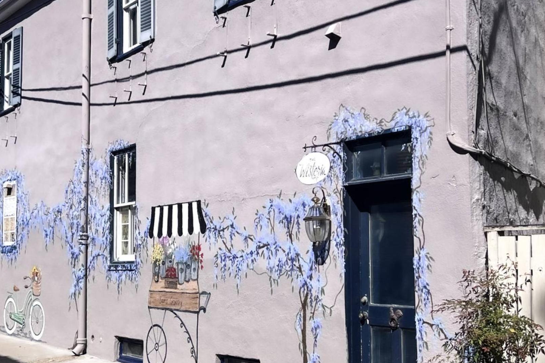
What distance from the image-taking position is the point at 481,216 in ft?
20.4

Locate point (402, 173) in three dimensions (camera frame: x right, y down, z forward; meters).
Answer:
(1.23, -0.08, 6.77)

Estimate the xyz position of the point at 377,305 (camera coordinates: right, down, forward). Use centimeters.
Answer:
(102, 120, 695)

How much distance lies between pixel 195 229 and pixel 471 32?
4.45 m

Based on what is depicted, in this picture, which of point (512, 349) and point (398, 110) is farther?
point (398, 110)

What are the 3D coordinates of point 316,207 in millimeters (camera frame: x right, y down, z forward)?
(449, 272, 7360)

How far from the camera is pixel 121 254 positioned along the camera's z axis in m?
11.0

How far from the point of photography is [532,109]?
8218 mm

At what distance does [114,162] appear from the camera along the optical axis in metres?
11.1

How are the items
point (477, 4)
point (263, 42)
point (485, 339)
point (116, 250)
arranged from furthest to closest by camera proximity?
point (116, 250) > point (263, 42) > point (477, 4) > point (485, 339)

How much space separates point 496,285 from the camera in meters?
5.95

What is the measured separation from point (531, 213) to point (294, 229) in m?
2.59

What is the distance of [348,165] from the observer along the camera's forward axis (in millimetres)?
7264

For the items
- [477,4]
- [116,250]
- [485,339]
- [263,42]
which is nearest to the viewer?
[485,339]

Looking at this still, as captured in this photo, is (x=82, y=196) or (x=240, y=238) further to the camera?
(x=82, y=196)

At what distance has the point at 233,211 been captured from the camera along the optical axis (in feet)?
28.3

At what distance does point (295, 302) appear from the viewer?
25.3 ft

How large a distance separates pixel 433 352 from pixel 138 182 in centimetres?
552

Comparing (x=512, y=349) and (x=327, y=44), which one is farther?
(x=327, y=44)

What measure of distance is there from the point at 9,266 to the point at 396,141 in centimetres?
997

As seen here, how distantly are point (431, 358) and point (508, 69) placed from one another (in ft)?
10.3

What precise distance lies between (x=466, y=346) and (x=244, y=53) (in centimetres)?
447

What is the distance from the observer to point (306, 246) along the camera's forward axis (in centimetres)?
764
